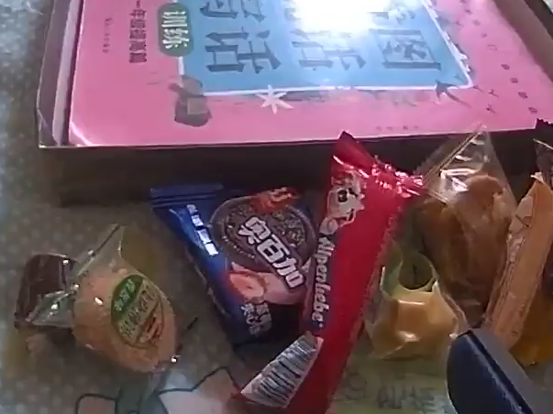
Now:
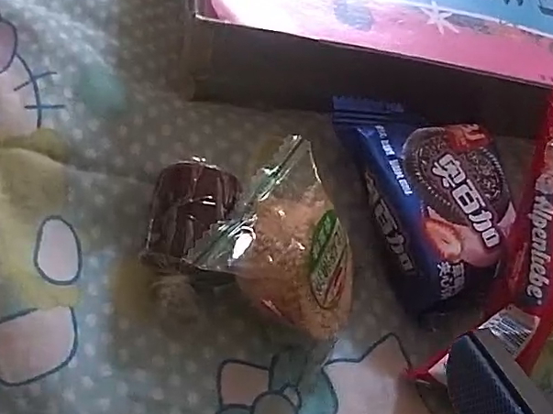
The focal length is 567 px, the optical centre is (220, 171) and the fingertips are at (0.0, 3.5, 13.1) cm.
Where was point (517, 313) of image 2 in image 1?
[310, 337]
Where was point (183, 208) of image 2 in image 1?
[34, 286]
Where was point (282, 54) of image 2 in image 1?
[109, 163]
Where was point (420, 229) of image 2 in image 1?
[224, 280]
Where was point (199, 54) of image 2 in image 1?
[52, 173]
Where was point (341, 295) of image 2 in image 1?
[159, 338]
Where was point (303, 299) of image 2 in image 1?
[112, 341]
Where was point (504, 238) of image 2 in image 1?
[306, 278]
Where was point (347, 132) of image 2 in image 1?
[164, 213]
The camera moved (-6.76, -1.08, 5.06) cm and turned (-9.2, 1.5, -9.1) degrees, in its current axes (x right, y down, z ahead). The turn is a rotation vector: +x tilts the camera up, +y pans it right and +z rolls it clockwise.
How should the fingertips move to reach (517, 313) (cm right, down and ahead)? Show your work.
Same point in image 1: (310, 337)
Lens distortion: too large to triangulate
Depth by eye ≈ 14.3 cm
Right of the camera ≈ 8.5 cm
Down from the camera ≈ 4.1 cm
Offset = (right, down, depth) - fingertips = (8.5, 4.1, 14.3) - (0.0, 3.5, 13.1) = (8.5, 0.6, 1.2) cm
If I closed now, would that point be between the fingertips? no
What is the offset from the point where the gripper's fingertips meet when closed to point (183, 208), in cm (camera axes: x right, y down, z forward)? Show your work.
Same point in image 1: (34, 286)
Lens distortion: too large to triangulate
Depth by eye ≈ 15.3 cm
Right of the camera = (x - centre x) * depth / focal length = (183 - 220) * 15.3 / 567 = -1.0 cm
Down from the camera = (y - centre y) * depth / focal length = (208 - 171) * 15.3 / 567 = 1.0 cm
Offset = (right, down, depth) - fingertips = (-1.0, 1.0, 15.3) - (0.0, 3.5, 13.1) = (-1.0, -2.5, 2.2) cm
If I closed now, would that point be between the fingertips? no
